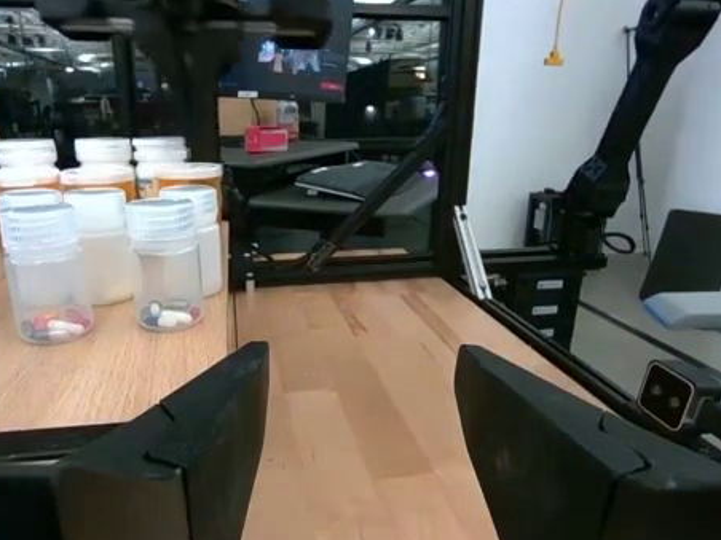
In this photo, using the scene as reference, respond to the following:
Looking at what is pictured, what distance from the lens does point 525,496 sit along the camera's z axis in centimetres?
8.0

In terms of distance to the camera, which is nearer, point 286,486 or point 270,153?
point 286,486

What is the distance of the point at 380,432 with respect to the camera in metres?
0.416

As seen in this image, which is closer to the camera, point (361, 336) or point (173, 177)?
point (173, 177)

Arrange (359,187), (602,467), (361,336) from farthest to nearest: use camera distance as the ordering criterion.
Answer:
1. (359,187)
2. (361,336)
3. (602,467)

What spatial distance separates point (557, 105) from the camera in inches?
112.41

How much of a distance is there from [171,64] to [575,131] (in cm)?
295.2

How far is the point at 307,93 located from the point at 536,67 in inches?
80.23

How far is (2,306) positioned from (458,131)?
60.7 centimetres

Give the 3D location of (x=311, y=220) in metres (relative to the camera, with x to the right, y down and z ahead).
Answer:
(-0.095, -0.094, 0.989)

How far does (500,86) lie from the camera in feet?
9.078

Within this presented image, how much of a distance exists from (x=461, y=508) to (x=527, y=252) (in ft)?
1.984

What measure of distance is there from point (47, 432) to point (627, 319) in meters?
2.945

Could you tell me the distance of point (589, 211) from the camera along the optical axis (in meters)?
0.818

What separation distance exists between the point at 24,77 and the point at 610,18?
3.019 m

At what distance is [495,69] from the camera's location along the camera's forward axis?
2.731 m

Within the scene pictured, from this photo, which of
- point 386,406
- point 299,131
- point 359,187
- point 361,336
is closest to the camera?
point 386,406

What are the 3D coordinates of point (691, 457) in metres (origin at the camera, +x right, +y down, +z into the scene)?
(0.039, 0.022, 0.064)

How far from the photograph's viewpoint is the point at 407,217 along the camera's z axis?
95.1 cm

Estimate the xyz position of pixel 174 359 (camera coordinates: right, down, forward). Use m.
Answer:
(-0.076, 0.037, 0.205)

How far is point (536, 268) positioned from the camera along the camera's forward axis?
0.850m

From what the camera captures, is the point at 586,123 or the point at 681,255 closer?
the point at 681,255

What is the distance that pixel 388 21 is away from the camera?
2969 mm
